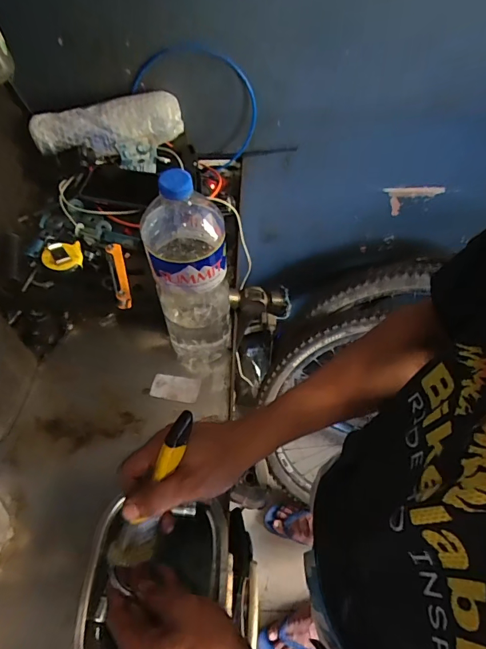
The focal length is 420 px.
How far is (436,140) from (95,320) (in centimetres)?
74.6

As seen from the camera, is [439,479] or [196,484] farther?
[196,484]

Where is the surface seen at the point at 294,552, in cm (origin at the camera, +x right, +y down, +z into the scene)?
(15.1, 66.4, 123.5)

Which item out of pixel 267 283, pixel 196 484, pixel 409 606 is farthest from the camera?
pixel 267 283

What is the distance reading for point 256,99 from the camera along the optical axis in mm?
775

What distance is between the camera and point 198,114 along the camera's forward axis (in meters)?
0.862

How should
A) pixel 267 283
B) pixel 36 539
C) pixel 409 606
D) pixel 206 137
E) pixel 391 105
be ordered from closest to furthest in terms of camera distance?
1. pixel 409 606
2. pixel 36 539
3. pixel 391 105
4. pixel 206 137
5. pixel 267 283

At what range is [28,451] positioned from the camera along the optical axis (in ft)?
1.851

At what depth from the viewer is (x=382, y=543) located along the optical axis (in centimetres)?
32.9

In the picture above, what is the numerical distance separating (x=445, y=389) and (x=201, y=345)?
0.357 metres

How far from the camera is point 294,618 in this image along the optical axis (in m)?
1.151

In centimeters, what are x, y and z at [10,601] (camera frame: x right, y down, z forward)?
(-26.6, 31.6, 48.4)

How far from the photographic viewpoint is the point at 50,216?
2.376 ft

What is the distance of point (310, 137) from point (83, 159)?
1.413ft

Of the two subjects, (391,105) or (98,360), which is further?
(391,105)

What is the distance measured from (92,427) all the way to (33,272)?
0.254m

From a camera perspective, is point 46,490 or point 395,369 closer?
point 395,369

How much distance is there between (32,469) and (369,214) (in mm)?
849

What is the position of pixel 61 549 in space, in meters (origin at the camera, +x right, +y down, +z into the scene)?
(-0.224, 0.277, 0.522)

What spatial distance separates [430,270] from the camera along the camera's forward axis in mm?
977

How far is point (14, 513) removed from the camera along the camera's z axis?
522 mm

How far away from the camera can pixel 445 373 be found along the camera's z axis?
1.005ft

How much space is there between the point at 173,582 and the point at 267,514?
3.046 feet
